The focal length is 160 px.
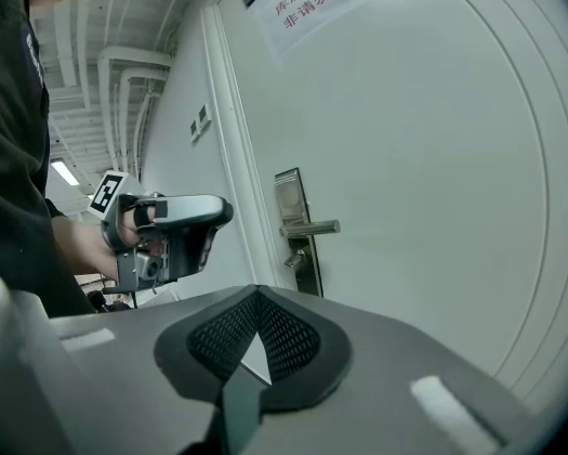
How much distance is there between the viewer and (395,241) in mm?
268

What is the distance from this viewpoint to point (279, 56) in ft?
0.899

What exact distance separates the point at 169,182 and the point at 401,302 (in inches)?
55.03

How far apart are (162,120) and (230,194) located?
3.701ft

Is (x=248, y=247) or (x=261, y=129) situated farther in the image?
(x=248, y=247)

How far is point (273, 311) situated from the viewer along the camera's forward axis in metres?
0.090

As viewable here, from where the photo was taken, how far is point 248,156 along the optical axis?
42.5 cm

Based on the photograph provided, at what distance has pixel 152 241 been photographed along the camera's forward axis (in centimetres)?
16.8

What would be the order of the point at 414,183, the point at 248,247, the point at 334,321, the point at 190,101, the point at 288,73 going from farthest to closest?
the point at 190,101, the point at 248,247, the point at 288,73, the point at 414,183, the point at 334,321

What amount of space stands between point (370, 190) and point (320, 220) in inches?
4.76

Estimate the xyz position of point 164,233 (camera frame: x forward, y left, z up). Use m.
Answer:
(0.171, 0.144, -0.011)

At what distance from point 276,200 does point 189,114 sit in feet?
2.198

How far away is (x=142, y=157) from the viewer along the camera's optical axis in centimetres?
183.5

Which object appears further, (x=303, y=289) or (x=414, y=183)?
(x=303, y=289)

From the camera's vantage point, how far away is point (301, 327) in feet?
0.241

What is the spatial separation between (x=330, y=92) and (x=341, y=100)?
30mm

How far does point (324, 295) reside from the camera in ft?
1.309

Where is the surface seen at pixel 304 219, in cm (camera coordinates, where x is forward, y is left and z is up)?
(36.9, -4.7, 1.8)

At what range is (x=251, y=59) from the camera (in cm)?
31.9

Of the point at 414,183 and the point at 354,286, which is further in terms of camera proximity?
the point at 354,286

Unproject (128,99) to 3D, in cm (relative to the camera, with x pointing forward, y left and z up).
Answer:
(74.1, 127.8, 103.5)

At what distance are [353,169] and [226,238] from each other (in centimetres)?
51.0

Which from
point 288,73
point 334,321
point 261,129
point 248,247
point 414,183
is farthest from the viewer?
point 248,247
